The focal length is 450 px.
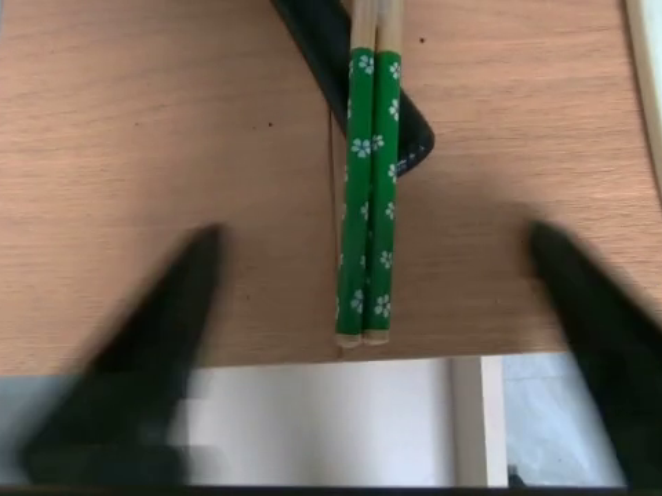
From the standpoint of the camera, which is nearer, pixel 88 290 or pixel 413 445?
pixel 88 290

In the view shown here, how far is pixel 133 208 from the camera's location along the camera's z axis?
14.8 centimetres

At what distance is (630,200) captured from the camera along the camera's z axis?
0.137 metres

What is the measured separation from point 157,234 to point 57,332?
45mm

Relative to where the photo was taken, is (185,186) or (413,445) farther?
(413,445)

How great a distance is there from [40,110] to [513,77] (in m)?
0.157

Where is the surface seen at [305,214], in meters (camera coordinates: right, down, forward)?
(-0.008, -0.011, 0.144)

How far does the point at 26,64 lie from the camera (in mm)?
151

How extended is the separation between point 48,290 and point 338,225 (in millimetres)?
97

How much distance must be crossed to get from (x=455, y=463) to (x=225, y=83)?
52.3 centimetres

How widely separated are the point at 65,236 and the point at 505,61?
15.5cm

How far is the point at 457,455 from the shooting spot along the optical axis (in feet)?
1.702

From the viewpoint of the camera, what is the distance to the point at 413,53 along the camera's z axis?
0.480 feet

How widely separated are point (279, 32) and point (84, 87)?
0.068 m

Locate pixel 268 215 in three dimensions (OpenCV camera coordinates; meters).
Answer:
(-0.020, -0.010, 0.145)

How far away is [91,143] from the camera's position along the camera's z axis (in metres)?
0.151

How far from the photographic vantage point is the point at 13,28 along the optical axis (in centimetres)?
15.1

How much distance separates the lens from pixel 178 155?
0.487 feet

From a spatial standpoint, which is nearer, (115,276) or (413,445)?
(115,276)

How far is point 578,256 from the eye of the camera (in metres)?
0.113

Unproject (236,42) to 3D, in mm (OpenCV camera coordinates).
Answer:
(-32, -69, 150)
